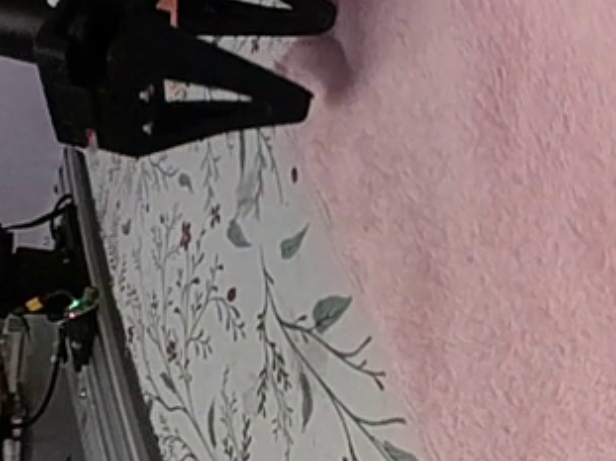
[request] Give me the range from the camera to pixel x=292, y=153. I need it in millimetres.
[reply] About 332 mm.
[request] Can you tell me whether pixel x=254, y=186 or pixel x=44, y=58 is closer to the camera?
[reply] It looks like pixel x=44, y=58 is nearer.
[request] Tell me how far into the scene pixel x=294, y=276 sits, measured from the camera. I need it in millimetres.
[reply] The depth is 317 mm.
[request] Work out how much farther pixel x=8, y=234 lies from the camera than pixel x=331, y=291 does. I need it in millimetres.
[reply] by 352 mm
